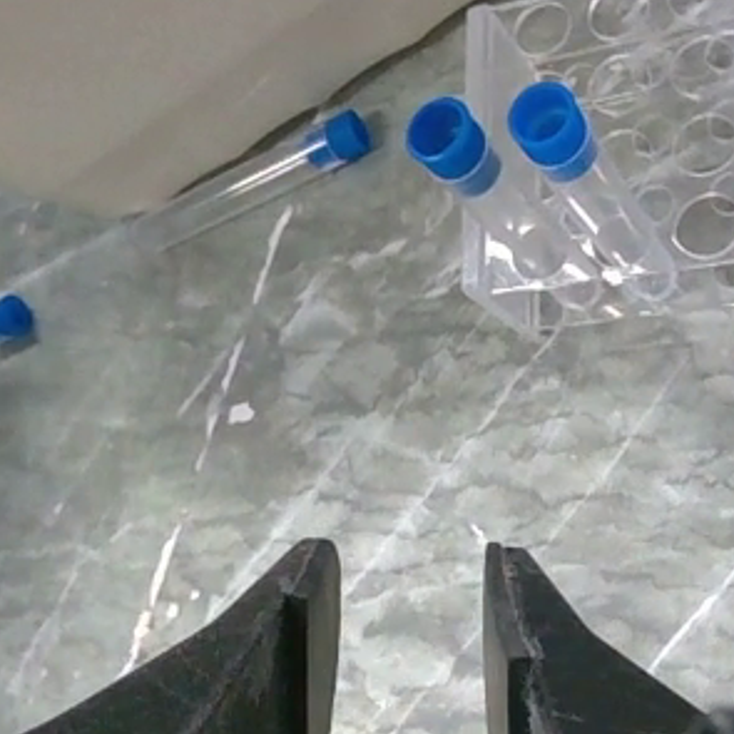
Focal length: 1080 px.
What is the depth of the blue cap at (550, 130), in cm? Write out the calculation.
Physical size ≈ 1.8 cm
Edges: (530, 89), (574, 178)
Size in the image = √((574 - 530)² + (178 - 89)²) = 99 px
Distance from the camera = focal length × physical size / size in the image = 1080 × 1.8 / 99 = 19.6 cm
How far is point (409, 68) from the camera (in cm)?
31.5
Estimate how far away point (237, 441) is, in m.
0.314
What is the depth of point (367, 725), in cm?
27.6
